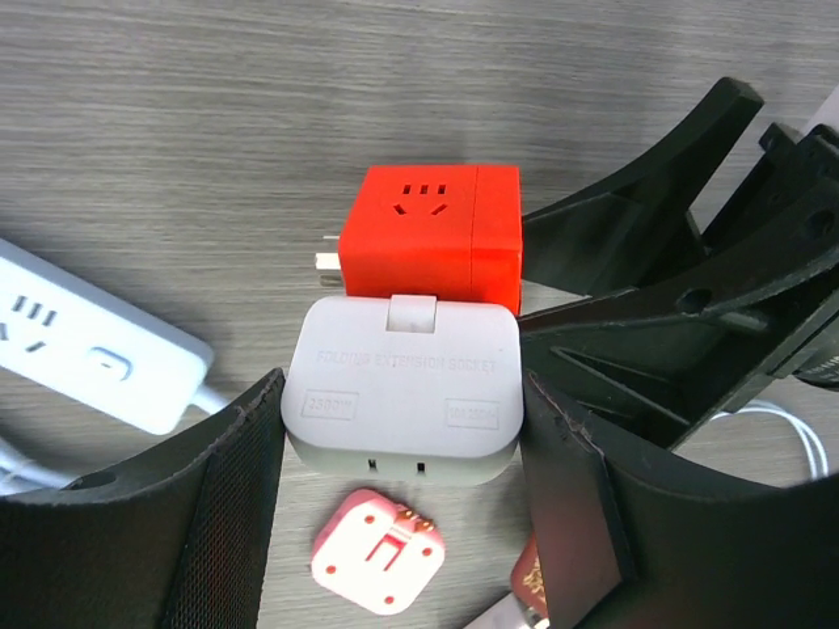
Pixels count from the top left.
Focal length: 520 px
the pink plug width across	0.068 m.
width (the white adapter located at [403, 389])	0.062 m.
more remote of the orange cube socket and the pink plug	The pink plug.
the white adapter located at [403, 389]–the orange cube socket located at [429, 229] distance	0.058 m.
